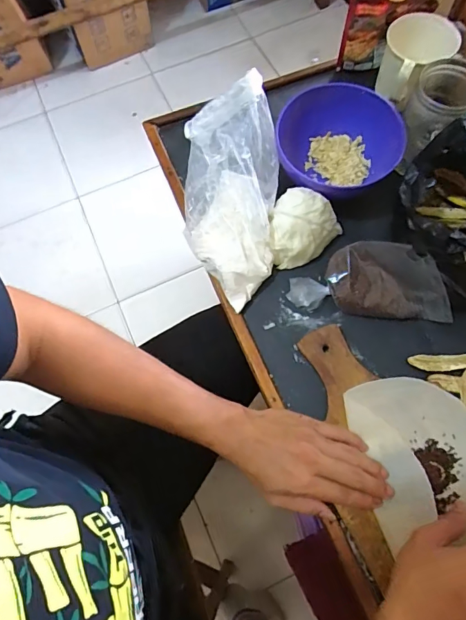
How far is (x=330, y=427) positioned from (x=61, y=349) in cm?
27.2

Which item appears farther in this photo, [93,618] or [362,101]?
[362,101]

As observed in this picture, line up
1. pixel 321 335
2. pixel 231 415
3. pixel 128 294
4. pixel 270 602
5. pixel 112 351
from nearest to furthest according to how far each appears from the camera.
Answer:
pixel 112 351, pixel 231 415, pixel 321 335, pixel 270 602, pixel 128 294

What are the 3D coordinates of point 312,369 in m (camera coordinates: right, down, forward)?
(0.092, 0.069, 0.491)

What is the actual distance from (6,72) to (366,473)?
167.1cm

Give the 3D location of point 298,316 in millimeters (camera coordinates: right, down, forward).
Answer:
(79, 8, 515)

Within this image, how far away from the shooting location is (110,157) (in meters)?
1.411

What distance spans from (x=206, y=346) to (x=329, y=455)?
24.4 centimetres

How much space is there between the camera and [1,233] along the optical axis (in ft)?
4.306

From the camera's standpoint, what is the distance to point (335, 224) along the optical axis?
520 millimetres

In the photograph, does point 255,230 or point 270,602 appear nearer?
point 255,230

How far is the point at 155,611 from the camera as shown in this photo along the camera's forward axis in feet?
1.291

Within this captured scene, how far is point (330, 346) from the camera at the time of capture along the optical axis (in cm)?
48.7

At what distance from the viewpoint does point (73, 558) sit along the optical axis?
286 millimetres

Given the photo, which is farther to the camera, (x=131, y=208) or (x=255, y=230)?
(x=131, y=208)

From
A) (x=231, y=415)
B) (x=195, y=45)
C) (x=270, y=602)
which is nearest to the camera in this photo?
(x=231, y=415)

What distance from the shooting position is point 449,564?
34.1 centimetres

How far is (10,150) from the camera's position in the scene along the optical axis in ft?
4.762

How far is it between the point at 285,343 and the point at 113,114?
1259 mm

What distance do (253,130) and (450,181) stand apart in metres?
0.232

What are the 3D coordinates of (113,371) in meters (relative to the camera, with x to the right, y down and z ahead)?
(-0.109, 0.056, 0.388)

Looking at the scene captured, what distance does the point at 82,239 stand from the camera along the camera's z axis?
1324 mm
